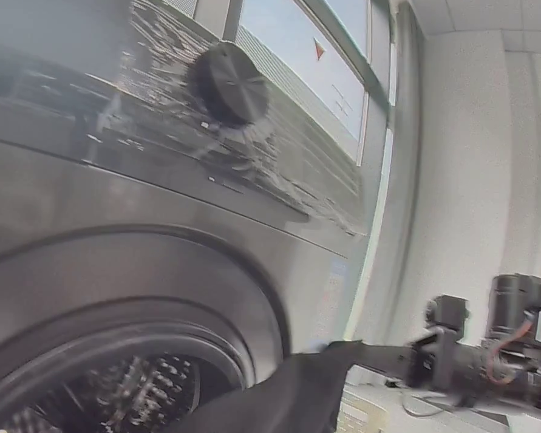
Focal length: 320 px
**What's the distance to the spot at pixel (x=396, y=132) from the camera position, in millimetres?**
2375 millimetres

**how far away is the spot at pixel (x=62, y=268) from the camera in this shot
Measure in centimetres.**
13.6 centimetres

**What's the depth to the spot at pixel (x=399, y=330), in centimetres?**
228.9 centimetres

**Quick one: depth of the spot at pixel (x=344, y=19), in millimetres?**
1953 millimetres

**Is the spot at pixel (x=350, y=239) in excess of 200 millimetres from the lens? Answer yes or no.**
yes

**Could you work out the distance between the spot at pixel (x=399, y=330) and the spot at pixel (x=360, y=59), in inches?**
72.0 inches

